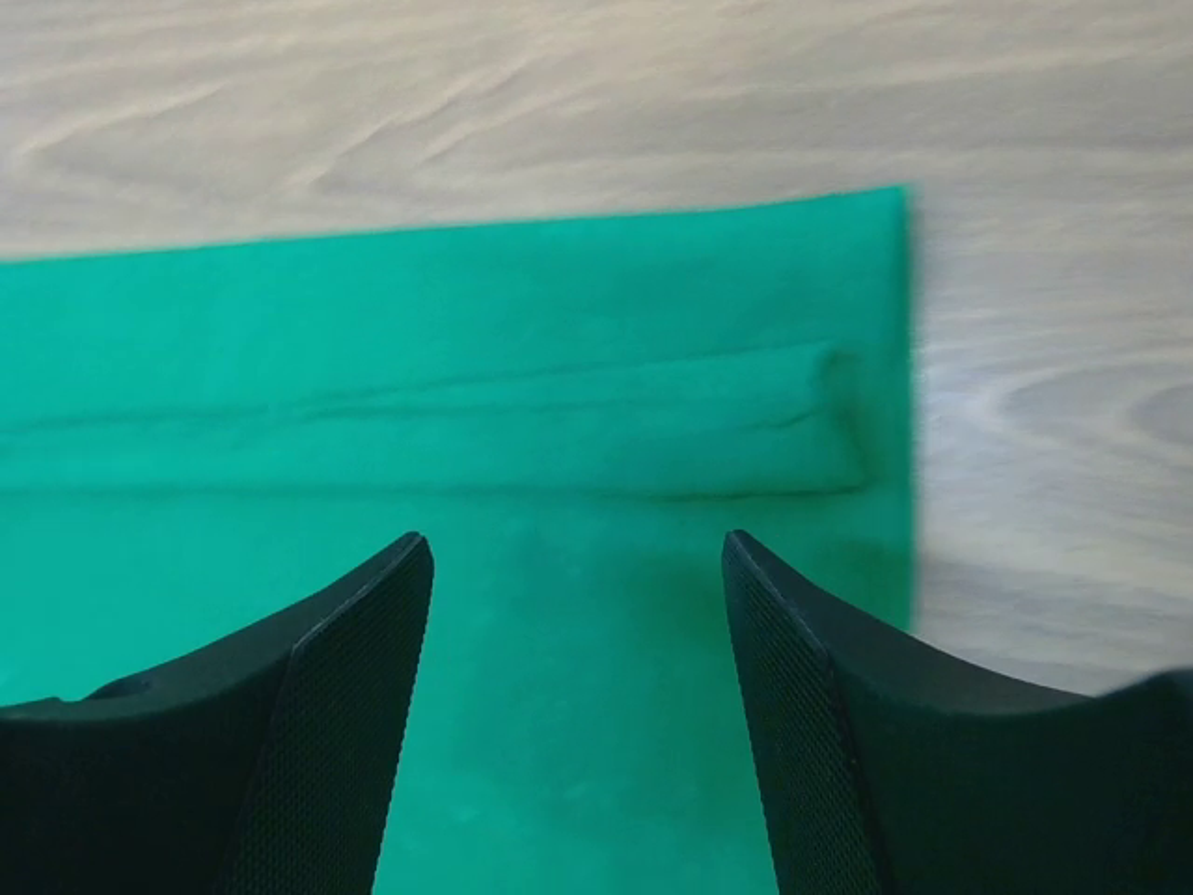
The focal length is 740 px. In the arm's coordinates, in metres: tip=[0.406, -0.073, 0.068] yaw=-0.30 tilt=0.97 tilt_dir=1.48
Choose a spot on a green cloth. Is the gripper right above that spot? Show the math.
Green cloth: pixel (569, 399)
Where the gripper would land: (636, 535)
Offset right in the image ~ -0.018 m
Offset up in the image ~ 0.036 m
Image right, in the arm's axes = (cos(yaw), sin(yaw)) = (cos(-0.30), sin(-0.30)) = (0.955, -0.296)
Image up, in the arm's axes = (-sin(yaw), cos(yaw)) = (0.296, 0.955)
Move = offset right * image right + offset up * image up = -0.018 * (0.955, -0.296) + 0.036 * (0.296, 0.955) = (-0.007, 0.040) m
Target = tip + move = (0.406, -0.073) + (-0.007, 0.040) = (0.399, -0.033) m
Distance to move = sqrt((-0.007)**2 + 0.040**2) = 0.041 m
Lined up (within 0.02 m)? 0.041 >= 0.02, so no
